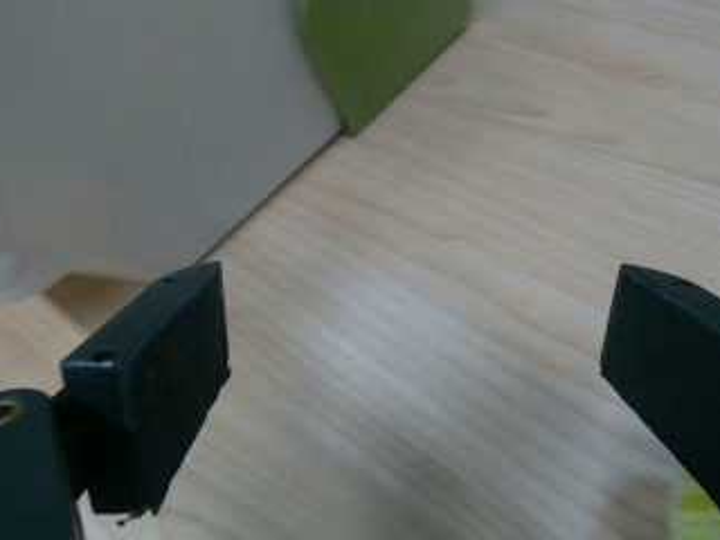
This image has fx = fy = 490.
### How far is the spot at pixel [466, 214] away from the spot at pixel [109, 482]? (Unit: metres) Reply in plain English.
Around 0.158 m.

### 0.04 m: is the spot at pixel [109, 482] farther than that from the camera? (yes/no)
Yes

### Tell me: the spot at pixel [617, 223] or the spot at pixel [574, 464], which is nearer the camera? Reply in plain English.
The spot at pixel [574, 464].

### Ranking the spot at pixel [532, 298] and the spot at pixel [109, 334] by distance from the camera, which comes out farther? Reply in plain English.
The spot at pixel [532, 298] is the more distant one.

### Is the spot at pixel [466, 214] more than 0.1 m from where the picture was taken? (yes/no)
Yes

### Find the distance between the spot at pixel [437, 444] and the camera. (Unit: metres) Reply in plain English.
Its depth is about 0.142 m.

